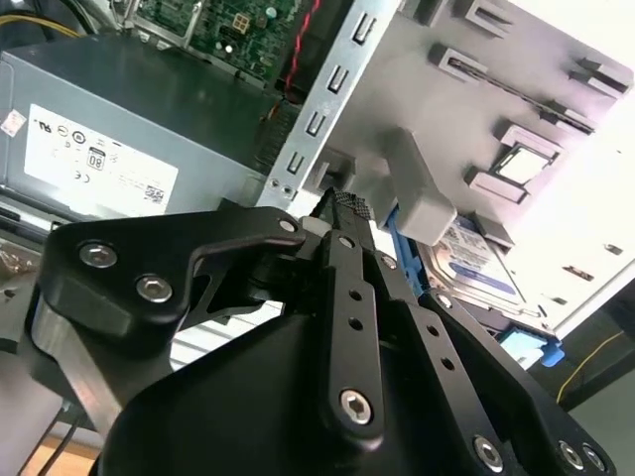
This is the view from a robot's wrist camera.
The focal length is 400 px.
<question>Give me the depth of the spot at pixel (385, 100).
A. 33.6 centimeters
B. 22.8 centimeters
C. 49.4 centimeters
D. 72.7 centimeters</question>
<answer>A</answer>
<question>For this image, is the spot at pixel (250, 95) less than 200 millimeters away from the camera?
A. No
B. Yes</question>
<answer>A</answer>
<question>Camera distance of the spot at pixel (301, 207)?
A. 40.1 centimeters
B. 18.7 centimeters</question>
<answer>A</answer>
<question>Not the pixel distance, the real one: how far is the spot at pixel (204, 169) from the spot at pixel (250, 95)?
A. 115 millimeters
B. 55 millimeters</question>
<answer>A</answer>
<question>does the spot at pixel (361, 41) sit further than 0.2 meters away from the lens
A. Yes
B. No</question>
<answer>B</answer>
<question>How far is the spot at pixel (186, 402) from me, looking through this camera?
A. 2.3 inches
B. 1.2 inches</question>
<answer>A</answer>
